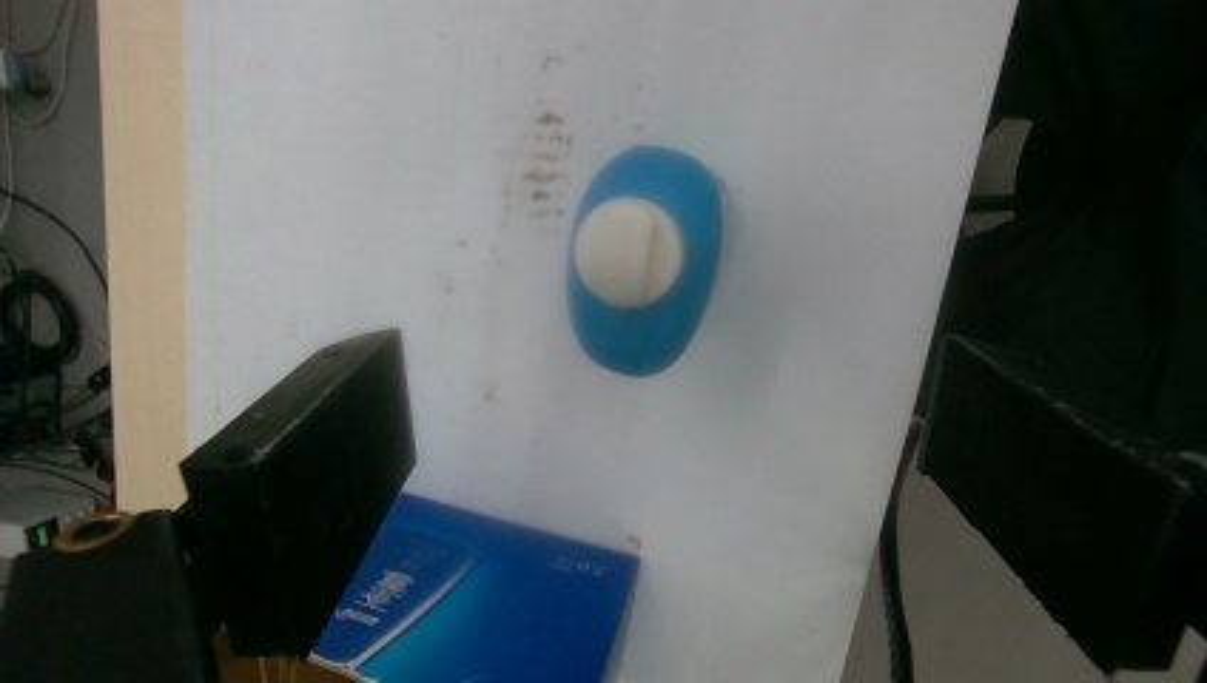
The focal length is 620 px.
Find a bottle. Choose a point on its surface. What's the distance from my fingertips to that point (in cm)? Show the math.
Where the fingertips would meet: pixel (656, 383), depth ≈ 11.4 cm
Bottle: pixel (647, 257), depth ≈ 18.2 cm
Ahead = object depth − fingertip depth = 18.2 − 11.4 = 6.8 cm
Right of the fingertips ≈ 0.3 cm
Down from the fingertips ≈ -3.2 cm
Total distance = √(ahead² + right² + down²) = √(6.8² + 0.3² + (-3.2)²) = 7.5 cm
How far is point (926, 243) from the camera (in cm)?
34.0
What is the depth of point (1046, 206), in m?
0.495
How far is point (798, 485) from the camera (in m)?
0.381
